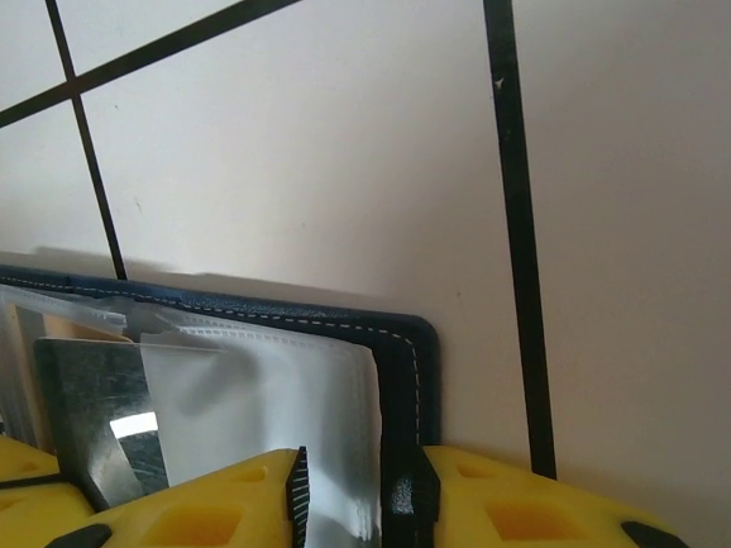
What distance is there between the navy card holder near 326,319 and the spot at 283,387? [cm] ~1.7 centimeters
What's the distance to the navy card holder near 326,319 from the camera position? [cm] ~9.3 centimeters
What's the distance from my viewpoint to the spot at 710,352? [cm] ~6.9 centimeters
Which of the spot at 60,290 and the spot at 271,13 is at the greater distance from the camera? The spot at 60,290
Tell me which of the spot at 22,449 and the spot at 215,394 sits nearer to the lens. The spot at 215,394
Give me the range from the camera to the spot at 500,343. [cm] ~8.2 centimeters
